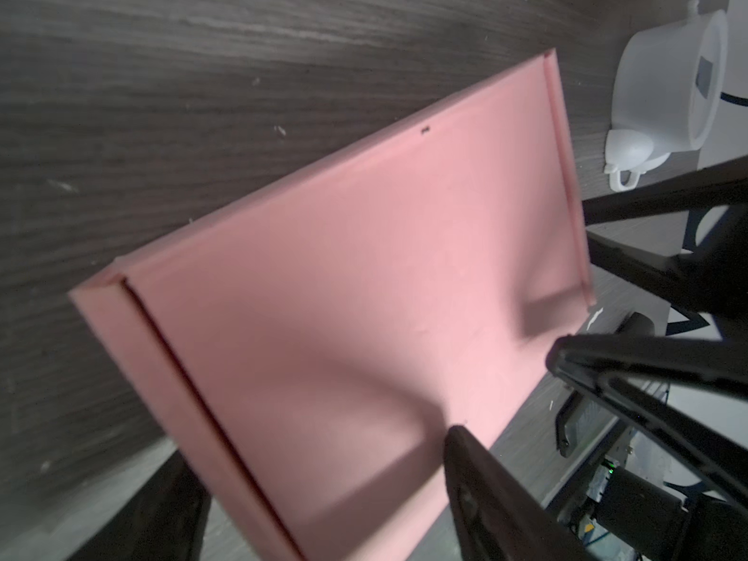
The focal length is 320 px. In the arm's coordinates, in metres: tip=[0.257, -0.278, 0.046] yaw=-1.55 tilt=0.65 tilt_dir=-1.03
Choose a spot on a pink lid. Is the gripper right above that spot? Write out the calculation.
Pink lid: at (353, 288)
Where the gripper would land: (324, 449)
Error right in the image ≈ 0.001 m
Error up in the image ≈ 0.047 m
Image right, in the arm's axes = (cos(yaw), sin(yaw)) = (cos(-1.55), sin(-1.55)) = (0.021, -1.000)
Image up, in the arm's axes = (-sin(yaw), cos(yaw)) = (1.000, 0.021)
Move = error right × image right + error up × image up = 0.001 × (0.021, -1.000) + 0.047 × (1.000, 0.021) = (0.047, 0.000) m
Goal = tip + move = (0.257, -0.278) + (0.047, 0.000) = (0.304, -0.278) m
Distance to move = √(0.047² + 0.000²) = 0.047 m
Lined up (within 0.02 m)? 0.047 ≥ 0.02, so no
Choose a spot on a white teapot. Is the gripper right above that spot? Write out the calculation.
White teapot: at (674, 90)
Where the gripper would land: (324, 449)
Error right in the image ≈ 0.274 m
Error up in the image ≈ 0.138 m
Image right, in the arm's axes = (cos(yaw), sin(yaw)) = (cos(-1.55), sin(-1.55)) = (0.021, -1.000)
Image up, in the arm's axes = (-sin(yaw), cos(yaw)) = (1.000, 0.021)
Move = error right × image right + error up × image up = 0.274 × (0.021, -1.000) + 0.138 × (1.000, 0.021) = (0.144, -0.271) m
Goal = tip + move = (0.257, -0.278) + (0.144, -0.271) = (0.401, -0.549) m
Distance to move = √(0.144² + (-0.271)²) = 0.307 m
Lined up (within 0.02 m)? 0.307 ≥ 0.02, so no
